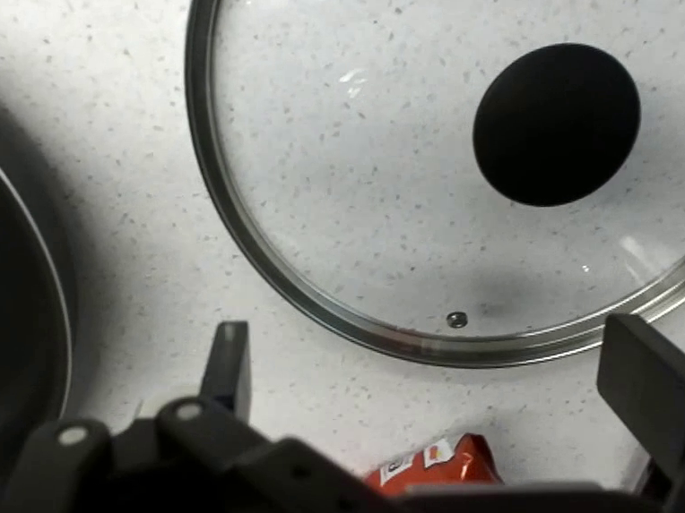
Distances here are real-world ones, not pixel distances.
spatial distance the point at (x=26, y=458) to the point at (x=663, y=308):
323 millimetres.
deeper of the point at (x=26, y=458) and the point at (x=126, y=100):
The point at (x=126, y=100).
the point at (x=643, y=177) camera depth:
319 millimetres.
